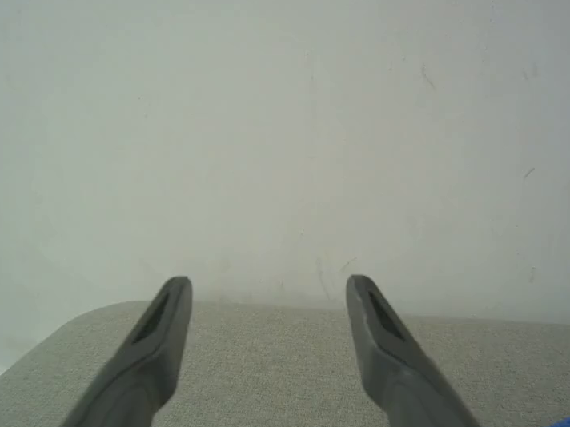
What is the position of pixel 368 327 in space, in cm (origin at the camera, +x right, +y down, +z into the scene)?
(1.8, 2.4, 8.2)

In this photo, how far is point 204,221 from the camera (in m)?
0.555

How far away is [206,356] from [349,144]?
0.946 feet

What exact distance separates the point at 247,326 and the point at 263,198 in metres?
0.189

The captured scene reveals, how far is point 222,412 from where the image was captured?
27.2cm

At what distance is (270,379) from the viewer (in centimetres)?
30.3

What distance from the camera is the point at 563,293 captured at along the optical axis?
0.473 meters

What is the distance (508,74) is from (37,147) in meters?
0.608

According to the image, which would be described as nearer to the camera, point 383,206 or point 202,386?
point 202,386

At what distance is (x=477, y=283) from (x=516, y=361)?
0.193 metres

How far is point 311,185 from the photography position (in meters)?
0.503

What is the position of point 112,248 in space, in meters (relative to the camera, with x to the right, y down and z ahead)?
(-0.268, 0.054, 0.608)

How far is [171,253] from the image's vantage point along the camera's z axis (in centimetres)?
58.7

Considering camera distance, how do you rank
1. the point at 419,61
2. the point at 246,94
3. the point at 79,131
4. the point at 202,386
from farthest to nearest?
the point at 79,131 → the point at 246,94 → the point at 419,61 → the point at 202,386

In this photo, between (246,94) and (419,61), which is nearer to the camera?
(419,61)

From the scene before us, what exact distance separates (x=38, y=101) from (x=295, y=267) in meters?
0.416

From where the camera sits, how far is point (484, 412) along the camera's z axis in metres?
0.257

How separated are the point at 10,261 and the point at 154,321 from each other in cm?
73.4

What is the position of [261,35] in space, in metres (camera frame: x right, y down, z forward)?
(-0.026, -0.196, 0.457)

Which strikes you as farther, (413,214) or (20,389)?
(413,214)

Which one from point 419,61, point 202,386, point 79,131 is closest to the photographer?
point 202,386

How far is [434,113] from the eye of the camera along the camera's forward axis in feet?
1.455

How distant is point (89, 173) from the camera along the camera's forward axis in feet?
1.865
